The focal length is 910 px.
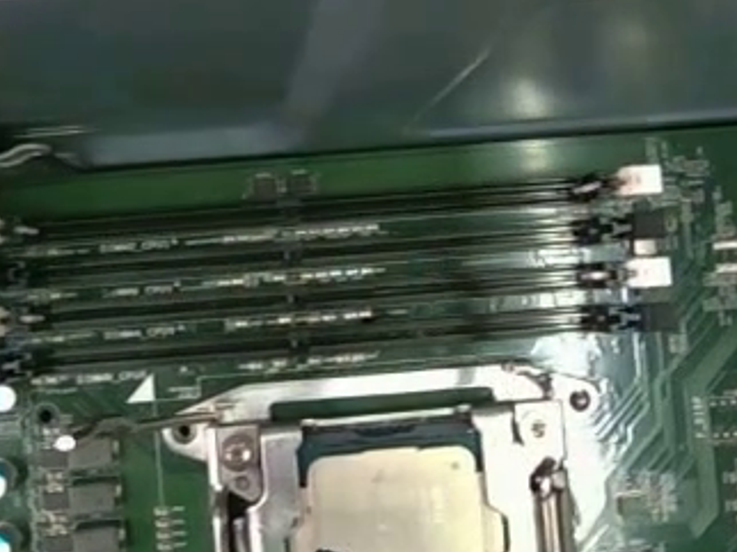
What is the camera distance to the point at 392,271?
0.220 metres

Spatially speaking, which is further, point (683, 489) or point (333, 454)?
point (683, 489)

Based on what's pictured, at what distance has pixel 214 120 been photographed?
182 millimetres

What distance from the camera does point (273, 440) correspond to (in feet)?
0.683

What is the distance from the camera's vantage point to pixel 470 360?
22.2 cm

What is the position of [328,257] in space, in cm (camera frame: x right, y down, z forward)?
(-1.0, -0.4, 21.8)

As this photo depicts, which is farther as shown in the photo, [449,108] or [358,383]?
[358,383]

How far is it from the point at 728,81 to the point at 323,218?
9.0 cm

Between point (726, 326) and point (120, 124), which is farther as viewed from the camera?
point (726, 326)

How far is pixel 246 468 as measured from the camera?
0.209 meters

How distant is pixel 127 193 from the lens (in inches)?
8.32

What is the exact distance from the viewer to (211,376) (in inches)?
8.41

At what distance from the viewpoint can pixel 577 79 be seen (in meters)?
0.168

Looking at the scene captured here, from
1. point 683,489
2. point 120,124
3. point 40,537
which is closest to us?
point 120,124

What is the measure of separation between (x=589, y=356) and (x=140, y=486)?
112 mm

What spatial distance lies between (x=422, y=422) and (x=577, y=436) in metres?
0.040

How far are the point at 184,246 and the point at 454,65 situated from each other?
0.089m

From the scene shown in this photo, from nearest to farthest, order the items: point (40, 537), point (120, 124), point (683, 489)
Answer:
point (120, 124) → point (40, 537) → point (683, 489)

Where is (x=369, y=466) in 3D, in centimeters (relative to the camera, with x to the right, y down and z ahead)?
(0.0, 4.3, 21.0)

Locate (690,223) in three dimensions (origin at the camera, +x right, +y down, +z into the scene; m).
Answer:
(0.077, -0.013, 0.233)

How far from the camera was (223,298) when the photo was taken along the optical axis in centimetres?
21.4

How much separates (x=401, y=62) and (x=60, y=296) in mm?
104

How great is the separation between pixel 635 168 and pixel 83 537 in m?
0.150
